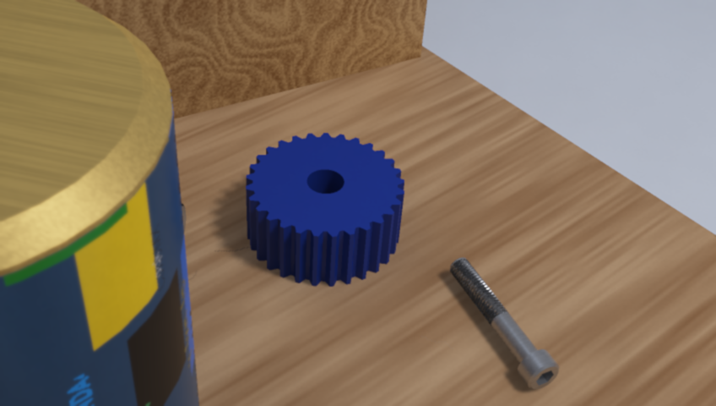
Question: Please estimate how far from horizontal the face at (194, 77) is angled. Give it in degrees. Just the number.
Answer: 90

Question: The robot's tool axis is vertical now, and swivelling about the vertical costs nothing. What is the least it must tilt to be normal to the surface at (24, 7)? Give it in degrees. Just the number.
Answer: 0

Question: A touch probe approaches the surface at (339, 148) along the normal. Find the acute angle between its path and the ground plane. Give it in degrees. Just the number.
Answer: 90

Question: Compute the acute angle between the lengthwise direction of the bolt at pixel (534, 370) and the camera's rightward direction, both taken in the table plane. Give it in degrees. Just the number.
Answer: 64

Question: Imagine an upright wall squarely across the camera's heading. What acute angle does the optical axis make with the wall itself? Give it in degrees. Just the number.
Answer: 48

